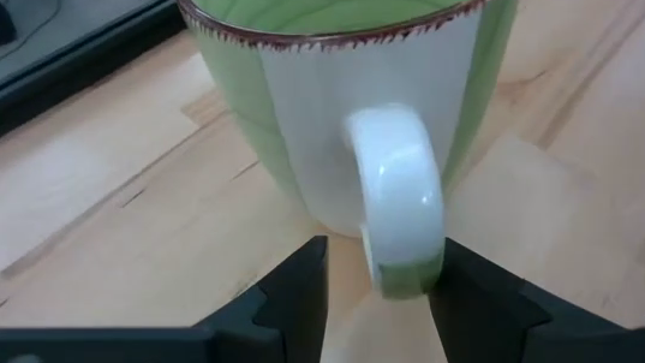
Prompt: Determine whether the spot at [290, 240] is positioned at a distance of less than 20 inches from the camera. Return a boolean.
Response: true

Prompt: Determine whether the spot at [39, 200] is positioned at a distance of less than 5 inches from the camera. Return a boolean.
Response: false

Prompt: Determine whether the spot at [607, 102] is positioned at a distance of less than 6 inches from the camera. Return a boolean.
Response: false

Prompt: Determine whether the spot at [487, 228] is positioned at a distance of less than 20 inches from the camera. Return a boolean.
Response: true

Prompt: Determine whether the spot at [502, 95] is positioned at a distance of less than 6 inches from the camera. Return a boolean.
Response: false

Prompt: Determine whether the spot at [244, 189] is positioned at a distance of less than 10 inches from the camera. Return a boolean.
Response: true

